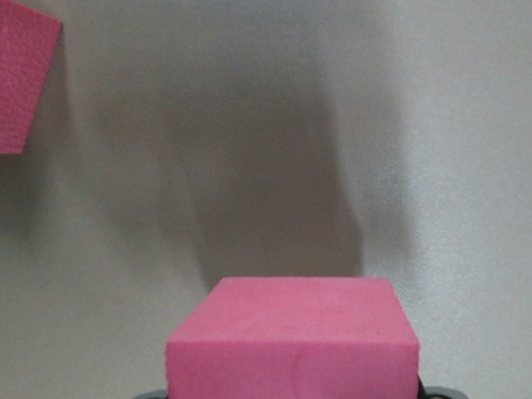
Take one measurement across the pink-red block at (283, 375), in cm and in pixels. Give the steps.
Real size ≈ 5.9 cm
Opposite edges: (168, 375), (417, 375)
Size in the image = 417 - 168 = 249 px
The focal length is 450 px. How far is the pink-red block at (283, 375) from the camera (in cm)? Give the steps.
Distance from the camera = focal length × real size / size in the image = 450 × 5.9 / 249 = 10.7 cm
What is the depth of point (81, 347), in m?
0.207
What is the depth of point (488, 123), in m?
0.196
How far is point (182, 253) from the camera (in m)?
0.202
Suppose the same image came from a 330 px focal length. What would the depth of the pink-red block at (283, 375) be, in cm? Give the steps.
Distance from the camera = focal length × real size / size in the image = 330 × 5.9 / 249 = 7.8 cm
